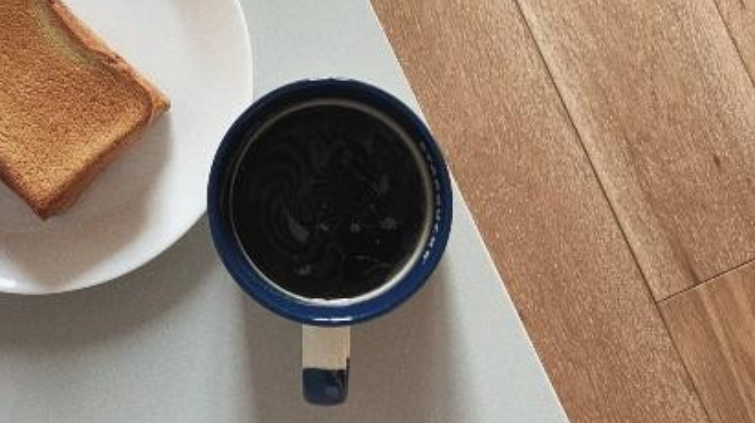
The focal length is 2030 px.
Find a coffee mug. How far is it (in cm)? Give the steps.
Pixel: (328, 211)
Endpoints: (328, 79), (328, 401)
Apparent size = 401 − 79 = 322 px
Real size ≈ 12.0 cm
Depth = focal length × real size / apparent size = 2030 × 12.0 / 322 = 75.7 cm
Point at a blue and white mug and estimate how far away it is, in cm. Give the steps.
Pixel: (354, 306)
Endpoints: (328, 401), (332, 79)
Apparent size = √((332 − 328)² + (401 − 79)²) = 322 px
Real size ≈ 11.9 cm
Depth = focal length × real size / apparent size = 2030 × 11.9 / 322 = 75.0 cm
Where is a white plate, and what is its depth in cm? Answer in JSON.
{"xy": [116, 2], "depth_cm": 80.0}
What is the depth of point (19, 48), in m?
0.794
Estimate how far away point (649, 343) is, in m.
1.041
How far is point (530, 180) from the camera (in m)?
1.049
